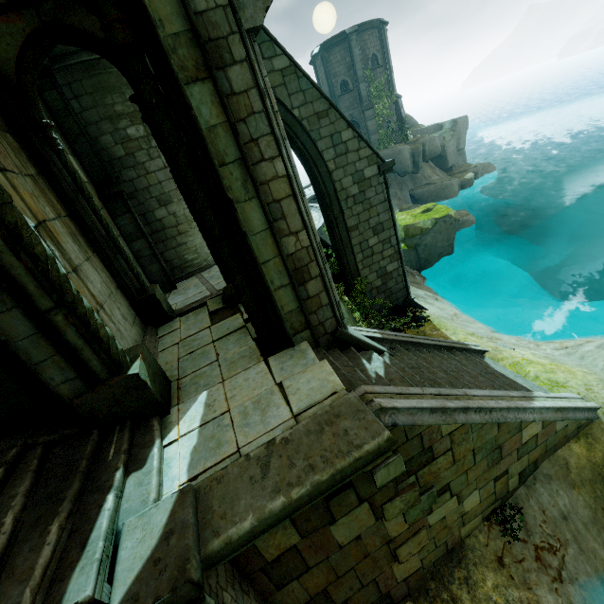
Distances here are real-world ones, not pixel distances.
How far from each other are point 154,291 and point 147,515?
20.3 ft

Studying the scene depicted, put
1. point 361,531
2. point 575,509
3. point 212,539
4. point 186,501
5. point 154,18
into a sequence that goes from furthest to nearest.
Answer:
point 575,509 → point 361,531 → point 154,18 → point 186,501 → point 212,539

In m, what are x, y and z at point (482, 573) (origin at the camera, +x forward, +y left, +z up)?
(5.52, -3.28, -4.94)

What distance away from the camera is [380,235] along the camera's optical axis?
1014 centimetres

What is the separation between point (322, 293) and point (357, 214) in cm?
509

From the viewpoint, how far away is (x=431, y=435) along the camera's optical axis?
428 cm

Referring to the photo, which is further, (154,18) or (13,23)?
(13,23)

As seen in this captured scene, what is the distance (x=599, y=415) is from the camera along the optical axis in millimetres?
6244

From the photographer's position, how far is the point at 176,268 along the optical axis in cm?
1235

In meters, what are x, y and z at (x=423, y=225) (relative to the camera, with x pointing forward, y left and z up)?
(15.38, -6.16, 3.87)

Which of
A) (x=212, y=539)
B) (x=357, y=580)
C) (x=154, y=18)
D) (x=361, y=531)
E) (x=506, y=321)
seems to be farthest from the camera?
(x=506, y=321)

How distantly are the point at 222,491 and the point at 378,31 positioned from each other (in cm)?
3458

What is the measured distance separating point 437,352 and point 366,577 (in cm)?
469

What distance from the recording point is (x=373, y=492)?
13.8ft

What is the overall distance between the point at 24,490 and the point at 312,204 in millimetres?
15155

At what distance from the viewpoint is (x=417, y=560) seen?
532 cm

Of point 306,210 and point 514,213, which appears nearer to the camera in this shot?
point 306,210

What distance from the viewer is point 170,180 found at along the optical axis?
1146 cm

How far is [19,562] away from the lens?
2993mm

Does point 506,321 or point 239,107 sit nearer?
point 239,107

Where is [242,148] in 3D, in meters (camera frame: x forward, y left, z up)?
(4.17, 0.82, 2.12)

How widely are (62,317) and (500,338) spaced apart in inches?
457

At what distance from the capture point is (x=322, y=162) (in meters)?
8.73
